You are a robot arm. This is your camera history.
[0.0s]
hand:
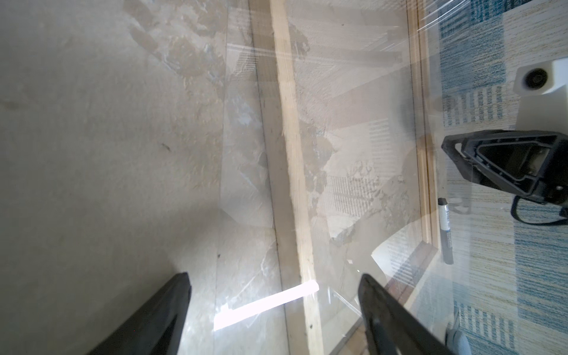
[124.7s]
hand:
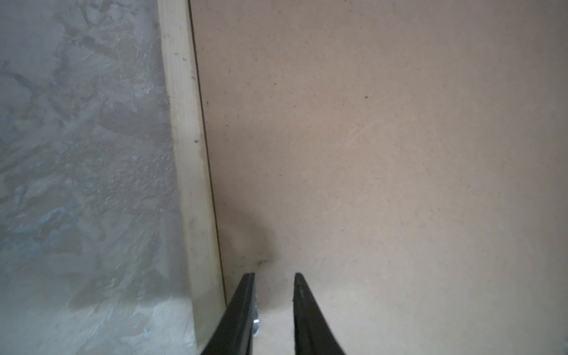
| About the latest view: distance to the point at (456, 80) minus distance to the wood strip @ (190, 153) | 31 mm |
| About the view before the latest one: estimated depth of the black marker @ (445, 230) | 410 mm |
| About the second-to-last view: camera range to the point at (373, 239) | 231 mm |
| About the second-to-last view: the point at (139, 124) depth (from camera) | 91 mm |
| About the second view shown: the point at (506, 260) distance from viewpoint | 142 mm |
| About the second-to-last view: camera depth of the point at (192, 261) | 104 mm |
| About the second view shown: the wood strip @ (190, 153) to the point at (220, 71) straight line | 51 mm |
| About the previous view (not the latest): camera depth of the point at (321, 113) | 175 mm |
